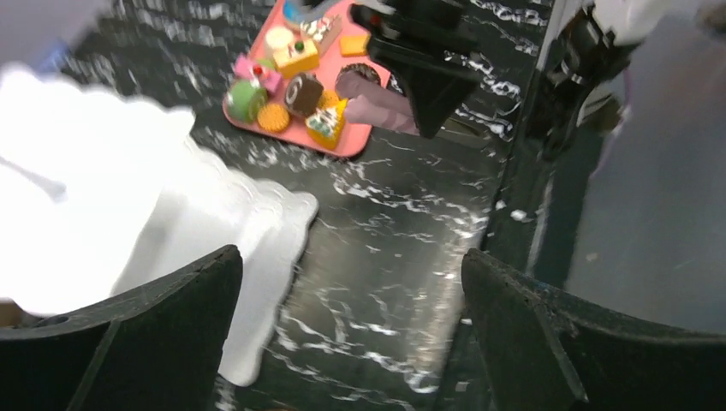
Would the surface at (542,288) be more than 2 inches from the camera in this shot? Return a boolean.
True
Which is farther from the spot the photo was taken from, the surface at (340,233) or the surface at (526,26)?
The surface at (526,26).
Quick check: how far is the surface at (110,339) from the surface at (542,288), in inches?
4.0 inches.
What distance separates the surface at (249,110) from the camera, in inches?
20.5 inches.
Identify whichever of the surface at (205,368) and the surface at (110,339) lies farther from the camera.
The surface at (205,368).
For the log: distance between the surface at (249,110) and the surface at (526,26), in inches?
19.3 inches.
From where this photo was taken, how far away is the surface at (81,324), in inches?
2.8 inches.
